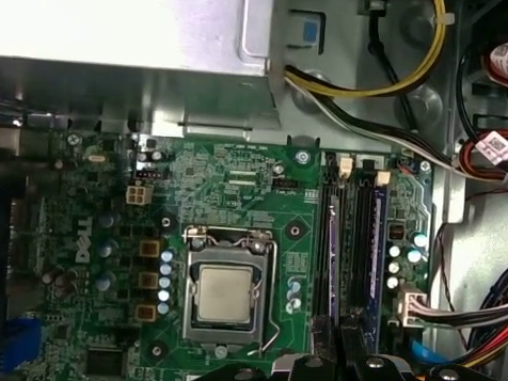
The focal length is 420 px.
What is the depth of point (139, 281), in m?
0.237
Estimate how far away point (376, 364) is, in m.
0.114
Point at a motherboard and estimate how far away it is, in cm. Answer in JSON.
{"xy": [187, 257], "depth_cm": 24.2}
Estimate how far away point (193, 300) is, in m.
0.239
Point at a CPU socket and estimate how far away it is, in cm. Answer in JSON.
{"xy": [232, 260], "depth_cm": 24.2}
